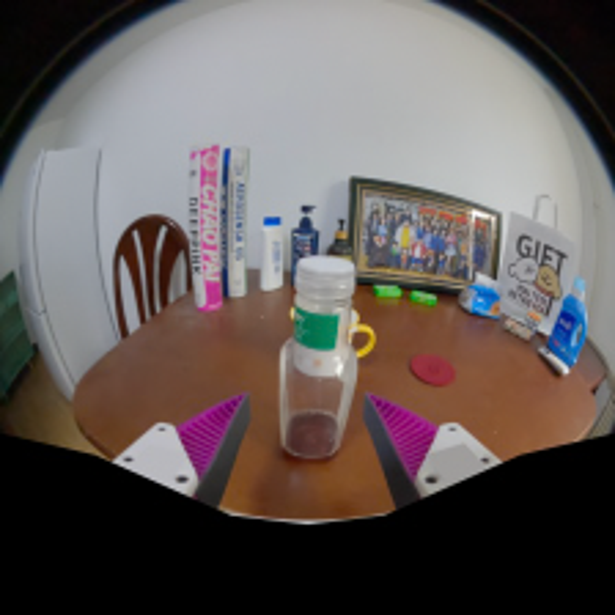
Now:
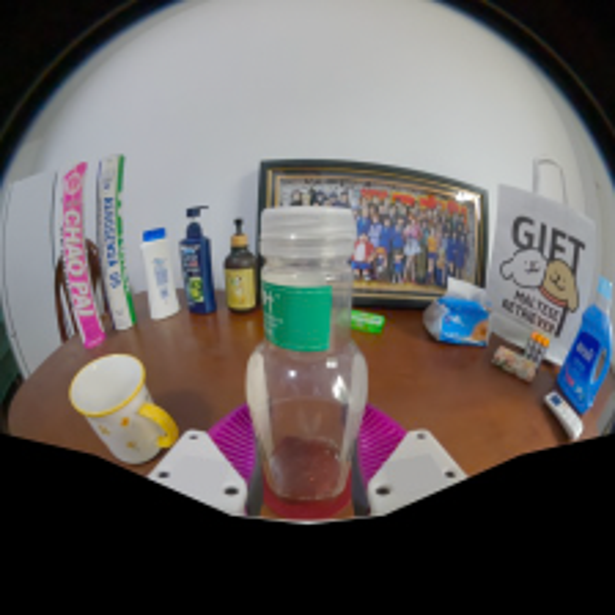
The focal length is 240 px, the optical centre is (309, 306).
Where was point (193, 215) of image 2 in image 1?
[306, 211]
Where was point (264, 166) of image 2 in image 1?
[354, 181]
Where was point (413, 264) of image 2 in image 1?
[450, 263]
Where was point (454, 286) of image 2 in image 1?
[479, 278]
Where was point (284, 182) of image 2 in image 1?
[367, 195]
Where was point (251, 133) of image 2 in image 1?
[338, 150]
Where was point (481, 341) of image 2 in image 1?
[496, 315]
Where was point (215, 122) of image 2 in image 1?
[306, 134]
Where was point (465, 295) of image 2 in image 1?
[486, 284]
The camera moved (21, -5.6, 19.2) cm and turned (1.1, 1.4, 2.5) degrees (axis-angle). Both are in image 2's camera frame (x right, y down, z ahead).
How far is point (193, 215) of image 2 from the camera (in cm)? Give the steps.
In image 1: (306, 211)
Lens distortion: too large to triangulate
Depth ≈ 43.2 cm
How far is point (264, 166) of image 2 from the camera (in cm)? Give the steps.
In image 1: (354, 181)
Lens distortion: too large to triangulate
Depth ≈ 47.8 cm
